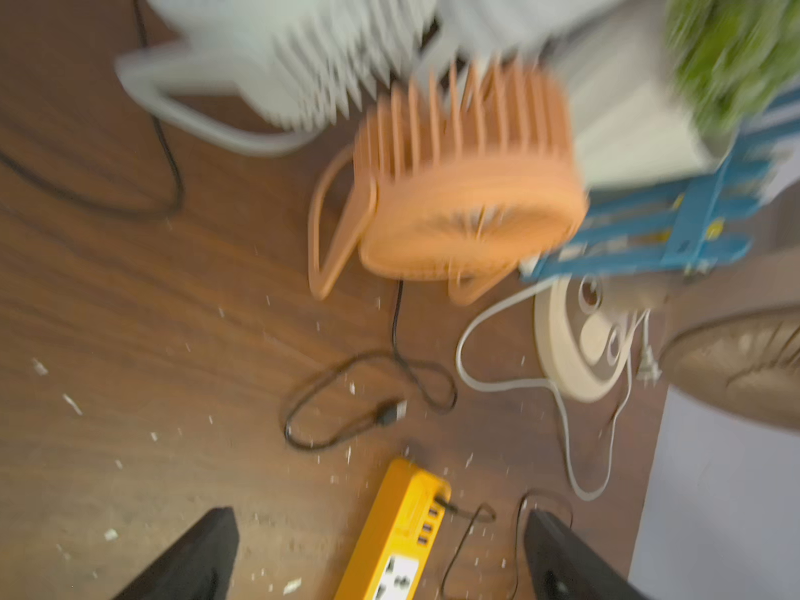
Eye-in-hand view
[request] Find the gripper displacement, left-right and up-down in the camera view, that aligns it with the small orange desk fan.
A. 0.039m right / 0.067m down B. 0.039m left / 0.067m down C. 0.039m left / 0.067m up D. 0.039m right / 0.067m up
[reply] D
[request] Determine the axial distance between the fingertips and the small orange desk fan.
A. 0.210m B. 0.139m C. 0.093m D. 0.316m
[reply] C
